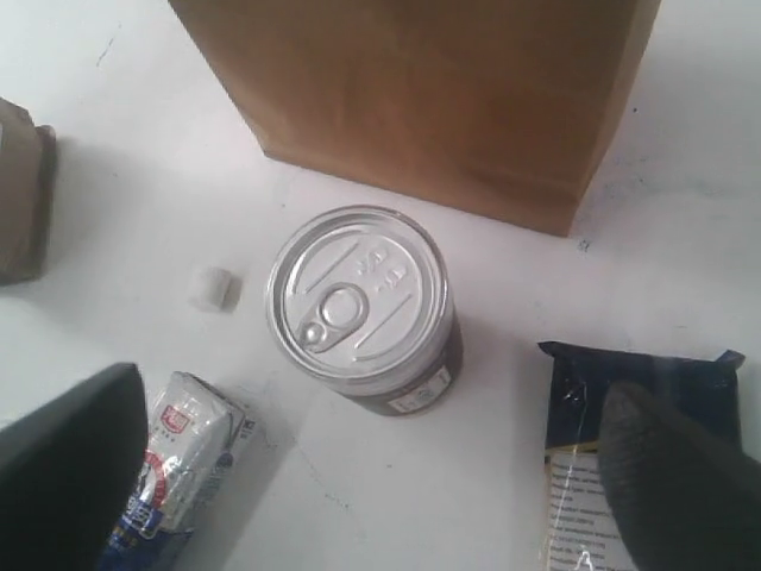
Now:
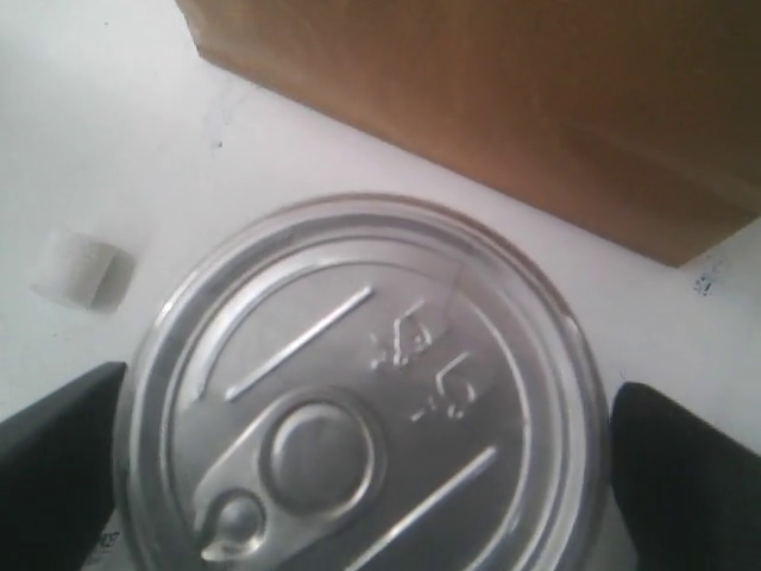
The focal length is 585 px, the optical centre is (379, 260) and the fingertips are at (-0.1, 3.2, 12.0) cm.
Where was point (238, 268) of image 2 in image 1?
[302, 243]
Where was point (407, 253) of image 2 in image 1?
[368, 228]
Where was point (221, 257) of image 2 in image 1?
[294, 240]
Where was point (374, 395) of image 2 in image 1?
[360, 283]
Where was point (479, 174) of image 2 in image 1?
[438, 199]
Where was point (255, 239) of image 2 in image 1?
[306, 231]
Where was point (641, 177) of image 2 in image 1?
[511, 185]
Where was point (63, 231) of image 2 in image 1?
[201, 265]
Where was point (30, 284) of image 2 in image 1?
[186, 299]
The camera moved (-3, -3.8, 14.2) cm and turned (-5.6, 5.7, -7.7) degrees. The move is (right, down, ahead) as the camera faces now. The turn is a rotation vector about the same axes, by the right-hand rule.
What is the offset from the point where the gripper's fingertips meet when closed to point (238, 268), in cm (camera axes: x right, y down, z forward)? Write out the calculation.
In image 1: (302, 243)
Lens distortion: small
Corrected for the turn = (302, 243) rotated by (5.6, -5.7, 7.7) degrees = (248, 170)
Shift in y = 170 − 268 = -98 px
Pixels from centre = 170 − 260 = -90 px
Depth = (focal length × move down − pixels from centre × move ahead) ÷ shift = (585 × (-3.8) − (-90) × 14.2) ÷ (-98) = (-2223 − (-1278)) ÷ (-98) = -945 ÷ (-98) = 9.6 cm
Right of the camera = (x − centre x) × depth ÷ focal length = (238 − 379) × 9.6 ÷ 585 = -2.3 cm
Down from the camera = (y − centre y) × depth ÷ focal length = (268 − 260) × 9.6 ÷ 585 = 0.1 cm
Offset = (right, down, depth) − fingertips = (-2.3, 0.1, 9.6) − (-0.1, 3.2, 12.0) = (-2.2, -3.1, -2.4) cm
Between the fingers? no
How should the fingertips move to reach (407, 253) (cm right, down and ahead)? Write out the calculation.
In image 1: (368, 228)
Lens distortion: small
Corrected for the turn = (368, 228) rotated by (5.6, -5.7, 7.7) degrees = (318, 165)
Shift in x = 318 − 407 = -89 px
Pixels from centre = 318 − 379 = -61 px
Depth = (focal length × move right − pixels from centre × move ahead) ÷ shift = (585 × (-3) − (-61) × 14.2) ÷ (-89) = (-1755 − (-866.2)) ÷ (-89) = -888.8 ÷ (-89) = 10.0 cm
Right of the camera = (x − centre x) × depth ÷ focal length = (407 − 379) × 10.0 ÷ 585 = 0.5 cm
Down from the camera = (y − centre y) × depth ÷ focal length = (253 − 260) × 10.0 ÷ 585 = -0.1 cm
Offset = (right, down, depth) − fingertips = (0.5, -0.1, 10.0) − (-0.1, 3.2, 12.0) = (0.6, -3.3, -2.0) cm
Between the fingers? no
